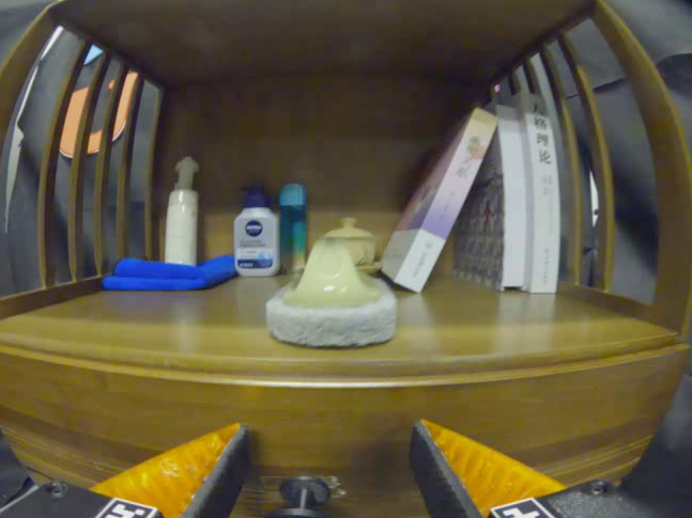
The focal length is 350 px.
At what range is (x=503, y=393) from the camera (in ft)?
0.45

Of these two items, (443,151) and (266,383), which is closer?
(266,383)

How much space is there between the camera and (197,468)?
90mm

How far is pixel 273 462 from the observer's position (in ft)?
0.44

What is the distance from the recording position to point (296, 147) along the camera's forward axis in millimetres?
487

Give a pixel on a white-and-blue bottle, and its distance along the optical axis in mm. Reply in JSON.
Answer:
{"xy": [257, 234], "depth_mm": 449}

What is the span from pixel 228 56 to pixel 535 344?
1.728 feet

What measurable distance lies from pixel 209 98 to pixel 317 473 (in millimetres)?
579

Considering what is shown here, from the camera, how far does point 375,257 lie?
0.49m

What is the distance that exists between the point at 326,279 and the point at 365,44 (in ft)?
1.34

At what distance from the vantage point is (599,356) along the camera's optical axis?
14.6 centimetres

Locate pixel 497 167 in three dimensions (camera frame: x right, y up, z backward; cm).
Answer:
(16.7, 12.0, -34.3)

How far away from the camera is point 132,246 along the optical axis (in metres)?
0.42

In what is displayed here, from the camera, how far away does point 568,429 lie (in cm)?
14.1

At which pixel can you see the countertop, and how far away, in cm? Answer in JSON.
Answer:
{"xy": [495, 332], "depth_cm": 18.7}

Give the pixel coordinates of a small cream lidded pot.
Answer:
(353, 241)

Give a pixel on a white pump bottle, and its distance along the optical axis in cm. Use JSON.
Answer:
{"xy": [182, 213], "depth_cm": 43.9}

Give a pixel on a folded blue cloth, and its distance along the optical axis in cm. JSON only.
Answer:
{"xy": [171, 275], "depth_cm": 34.9}

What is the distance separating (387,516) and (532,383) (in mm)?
117

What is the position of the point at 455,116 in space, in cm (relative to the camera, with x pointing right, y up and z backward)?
(17.6, 26.8, -49.2)

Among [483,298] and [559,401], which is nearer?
[559,401]

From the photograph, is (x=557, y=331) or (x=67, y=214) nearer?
(x=557, y=331)
